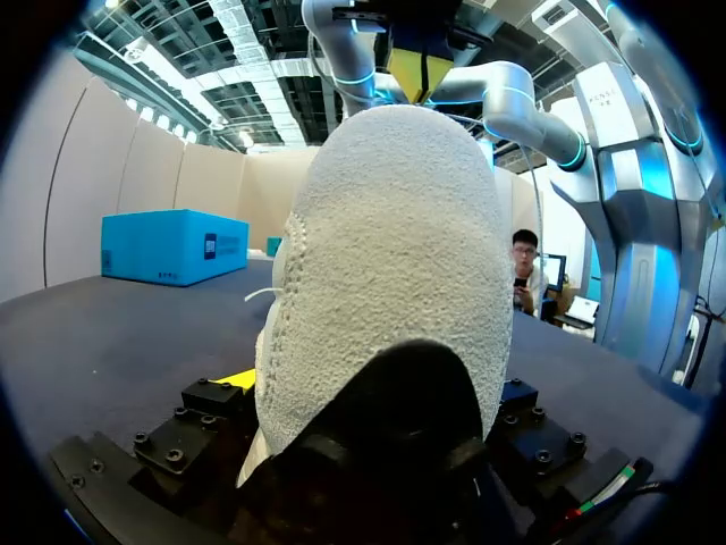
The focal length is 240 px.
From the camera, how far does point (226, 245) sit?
1.735 feet

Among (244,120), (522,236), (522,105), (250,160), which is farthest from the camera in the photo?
(244,120)

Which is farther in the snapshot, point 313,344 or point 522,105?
point 522,105

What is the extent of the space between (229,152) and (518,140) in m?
2.842

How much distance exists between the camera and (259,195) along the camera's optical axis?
244.5 centimetres

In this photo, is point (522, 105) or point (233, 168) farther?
point (233, 168)

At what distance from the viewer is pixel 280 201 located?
2433mm

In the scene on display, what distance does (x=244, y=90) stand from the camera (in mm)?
3401

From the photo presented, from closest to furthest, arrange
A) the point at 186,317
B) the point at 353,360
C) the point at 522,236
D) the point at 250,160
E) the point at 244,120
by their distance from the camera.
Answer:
the point at 353,360
the point at 186,317
the point at 522,236
the point at 250,160
the point at 244,120

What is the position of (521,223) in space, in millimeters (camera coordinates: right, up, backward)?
(1819, 623, -2243)

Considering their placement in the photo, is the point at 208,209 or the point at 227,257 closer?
the point at 227,257

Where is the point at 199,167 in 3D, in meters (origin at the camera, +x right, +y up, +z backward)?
(-1.744, 1.187, -1.946)

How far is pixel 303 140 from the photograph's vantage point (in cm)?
500.8

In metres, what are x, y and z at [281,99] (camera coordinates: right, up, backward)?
(-1.578, 3.548, -3.609)

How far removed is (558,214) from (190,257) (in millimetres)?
3373

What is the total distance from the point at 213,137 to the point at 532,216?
22.502 feet

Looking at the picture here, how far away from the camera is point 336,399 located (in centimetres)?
4.9

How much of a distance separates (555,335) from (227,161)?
3.014 m

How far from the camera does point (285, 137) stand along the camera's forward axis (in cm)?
490.7

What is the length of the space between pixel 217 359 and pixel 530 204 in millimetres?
3124

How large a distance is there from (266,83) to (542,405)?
5114mm

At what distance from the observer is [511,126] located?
1.128 ft

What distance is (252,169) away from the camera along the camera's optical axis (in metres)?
2.399
